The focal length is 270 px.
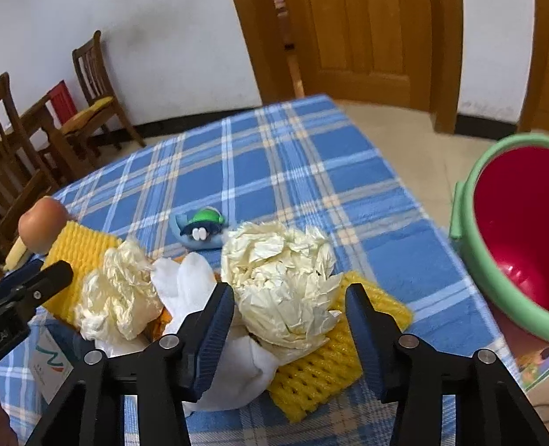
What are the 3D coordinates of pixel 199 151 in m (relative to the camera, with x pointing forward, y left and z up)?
(0.317, 0.092, 0.087)

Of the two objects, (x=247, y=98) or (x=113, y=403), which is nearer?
(x=113, y=403)

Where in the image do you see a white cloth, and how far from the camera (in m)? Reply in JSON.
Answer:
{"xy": [228, 375], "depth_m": 0.100}

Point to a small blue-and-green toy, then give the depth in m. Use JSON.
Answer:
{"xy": [202, 228], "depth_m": 0.187}

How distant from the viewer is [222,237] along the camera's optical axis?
19.2 cm

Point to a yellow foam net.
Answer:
(324, 371)

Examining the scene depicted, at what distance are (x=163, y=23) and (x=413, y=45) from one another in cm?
130.3

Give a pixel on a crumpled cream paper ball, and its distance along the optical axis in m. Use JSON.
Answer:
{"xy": [283, 283], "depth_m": 0.115}

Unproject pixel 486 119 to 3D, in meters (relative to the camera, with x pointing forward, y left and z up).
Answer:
(0.926, -1.002, 0.496)

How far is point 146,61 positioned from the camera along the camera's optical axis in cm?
129.1

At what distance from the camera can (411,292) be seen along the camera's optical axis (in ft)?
0.479

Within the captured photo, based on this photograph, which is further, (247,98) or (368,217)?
(247,98)

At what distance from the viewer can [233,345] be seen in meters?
0.107

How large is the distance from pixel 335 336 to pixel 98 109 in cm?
181.0

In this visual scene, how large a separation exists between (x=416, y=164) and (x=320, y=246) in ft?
3.509

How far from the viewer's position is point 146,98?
1.520 m

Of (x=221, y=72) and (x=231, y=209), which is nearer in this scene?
(x=231, y=209)

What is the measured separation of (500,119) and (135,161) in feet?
4.738

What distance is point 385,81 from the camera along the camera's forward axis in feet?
4.068

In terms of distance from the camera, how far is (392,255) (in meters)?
0.167

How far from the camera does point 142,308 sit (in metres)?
0.127
